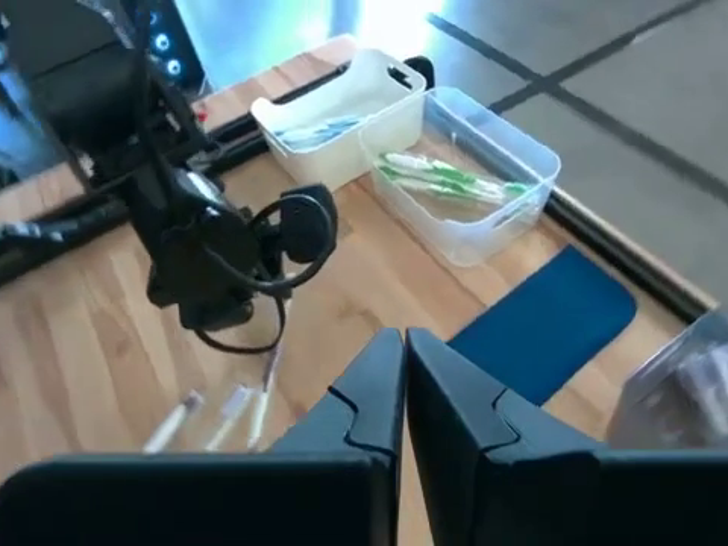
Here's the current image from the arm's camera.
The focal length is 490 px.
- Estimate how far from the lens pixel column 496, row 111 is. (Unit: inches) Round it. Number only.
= 77
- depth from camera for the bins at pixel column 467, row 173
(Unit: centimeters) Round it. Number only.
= 55
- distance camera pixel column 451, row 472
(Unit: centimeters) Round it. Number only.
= 8
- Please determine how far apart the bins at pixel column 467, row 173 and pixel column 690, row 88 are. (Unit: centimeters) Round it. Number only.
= 187
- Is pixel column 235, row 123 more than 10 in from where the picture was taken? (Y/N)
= Y
